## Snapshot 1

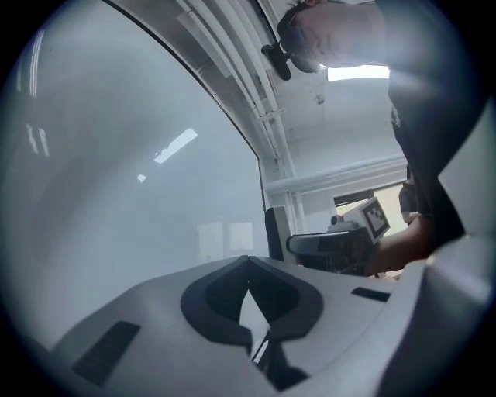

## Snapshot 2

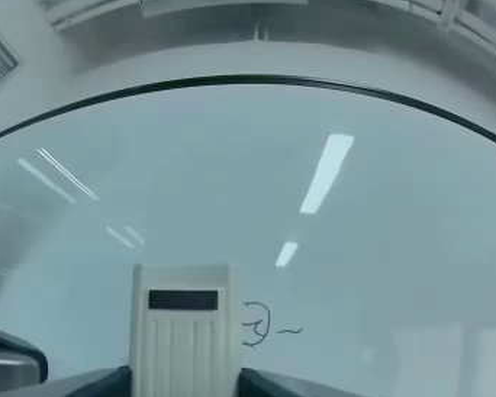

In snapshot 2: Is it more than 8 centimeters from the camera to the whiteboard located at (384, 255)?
yes

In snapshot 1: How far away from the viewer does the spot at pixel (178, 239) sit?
16.3 centimeters

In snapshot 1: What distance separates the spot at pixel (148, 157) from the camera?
13.6 centimeters

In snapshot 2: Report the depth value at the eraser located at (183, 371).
7.4 centimeters

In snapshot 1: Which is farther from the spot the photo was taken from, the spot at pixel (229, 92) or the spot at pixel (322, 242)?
the spot at pixel (229, 92)

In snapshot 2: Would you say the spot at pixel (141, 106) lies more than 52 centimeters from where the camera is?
no

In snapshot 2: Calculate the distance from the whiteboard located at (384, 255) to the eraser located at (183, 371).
18.9 centimeters

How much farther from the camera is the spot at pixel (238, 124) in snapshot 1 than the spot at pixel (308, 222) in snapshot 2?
121.4 centimeters

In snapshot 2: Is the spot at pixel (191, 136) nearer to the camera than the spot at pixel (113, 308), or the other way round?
the spot at pixel (113, 308)

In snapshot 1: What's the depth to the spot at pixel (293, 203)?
205.3 centimeters

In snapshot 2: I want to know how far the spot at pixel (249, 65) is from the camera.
92.5 centimeters

